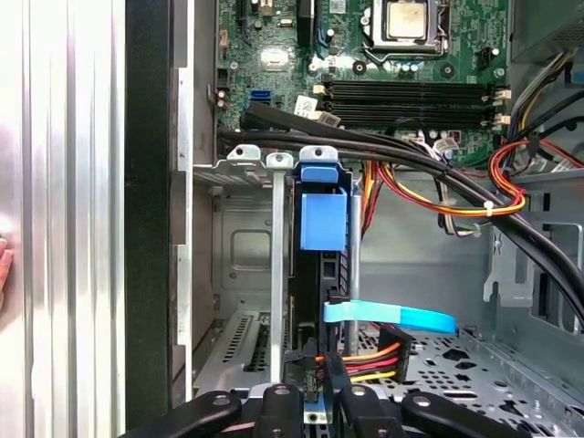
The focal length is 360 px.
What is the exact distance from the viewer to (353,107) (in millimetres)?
299

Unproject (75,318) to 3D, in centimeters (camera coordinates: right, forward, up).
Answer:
(-20.0, 33.0, -8.8)

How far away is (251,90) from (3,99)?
0.226 m

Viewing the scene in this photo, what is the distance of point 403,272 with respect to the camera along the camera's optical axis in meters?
0.327

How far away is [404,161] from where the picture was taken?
0.246 m

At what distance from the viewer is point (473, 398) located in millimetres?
213

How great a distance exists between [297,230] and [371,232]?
168 mm

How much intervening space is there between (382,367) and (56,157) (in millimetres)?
324

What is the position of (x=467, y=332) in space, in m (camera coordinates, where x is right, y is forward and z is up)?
(0.159, 0.325, -0.099)

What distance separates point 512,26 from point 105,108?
363 mm

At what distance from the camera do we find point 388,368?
0.539 feet

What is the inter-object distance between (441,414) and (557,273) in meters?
0.157

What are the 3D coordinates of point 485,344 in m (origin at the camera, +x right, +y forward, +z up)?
(0.168, 0.310, -0.105)

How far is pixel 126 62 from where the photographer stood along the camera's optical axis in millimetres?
147

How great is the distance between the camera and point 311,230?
0.166m

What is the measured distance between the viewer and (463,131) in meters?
0.306

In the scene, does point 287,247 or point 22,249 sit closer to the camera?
point 287,247

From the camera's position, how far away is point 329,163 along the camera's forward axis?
168mm

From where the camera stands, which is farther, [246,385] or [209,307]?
[209,307]

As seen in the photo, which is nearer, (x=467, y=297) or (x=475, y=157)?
(x=475, y=157)

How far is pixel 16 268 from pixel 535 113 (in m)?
0.483

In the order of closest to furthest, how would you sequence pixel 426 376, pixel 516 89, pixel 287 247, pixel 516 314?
pixel 287 247
pixel 426 376
pixel 516 314
pixel 516 89

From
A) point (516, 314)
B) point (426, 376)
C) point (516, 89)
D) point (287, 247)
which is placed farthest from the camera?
point (516, 89)
